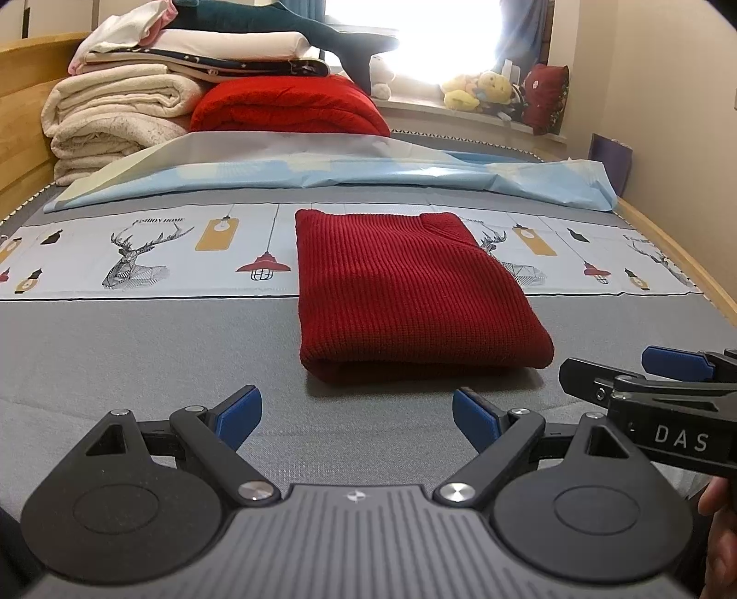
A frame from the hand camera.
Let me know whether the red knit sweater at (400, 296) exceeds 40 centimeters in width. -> No
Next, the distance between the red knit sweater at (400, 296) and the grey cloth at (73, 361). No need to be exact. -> In the real scene, the red knit sweater at (400, 296) and the grey cloth at (73, 361) are separated by 40 centimeters, point to point.
